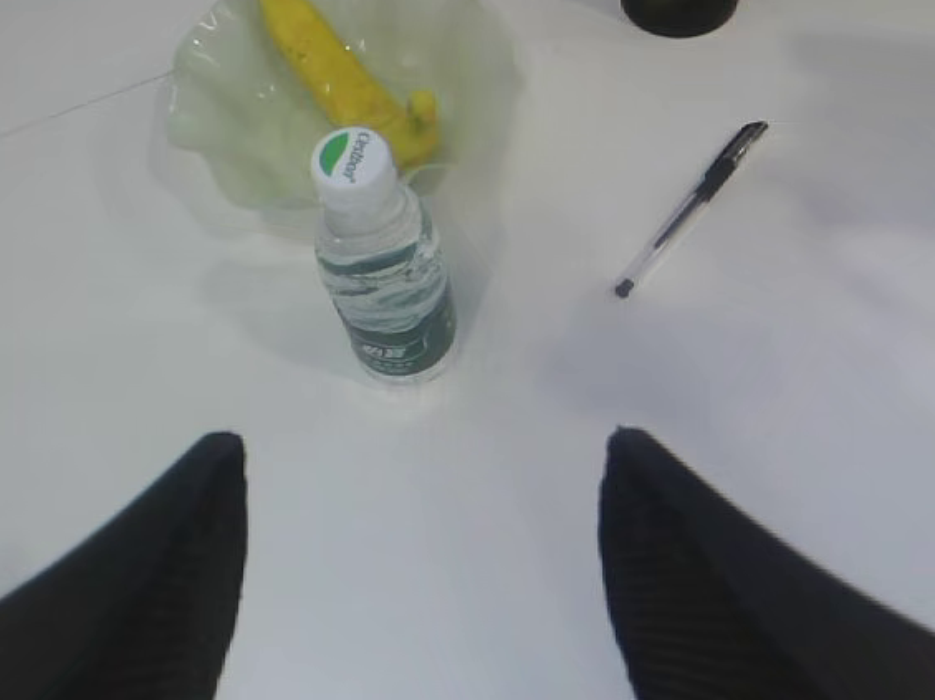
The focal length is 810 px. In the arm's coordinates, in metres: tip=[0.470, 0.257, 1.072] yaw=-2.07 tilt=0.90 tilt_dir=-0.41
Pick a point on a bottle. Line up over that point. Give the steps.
Bottle: pixel (384, 278)
Where the gripper would land: (482, 669)
Error right in the image ~ -0.034 m
Error up in the image ~ 0.143 m
Image right, in the arm's axes = (cos(yaw), sin(yaw)) = (cos(-2.07), sin(-2.07)) = (-0.479, -0.878)
Image up, in the arm's axes = (-sin(yaw), cos(yaw)) = (0.878, -0.479)
Move = error right * image right + error up * image up = -0.034 * (-0.479, -0.878) + 0.143 * (0.878, -0.479) = (0.142, -0.039) m
New position = tip + move = (0.470, 0.257) + (0.142, -0.039) = (0.612, 0.218) m
Length of the move = sqrt(0.142**2 + (-0.039)**2) = 0.147 m
Lined up before the move (within 0.02 m)? 0.147 >= 0.02, so no
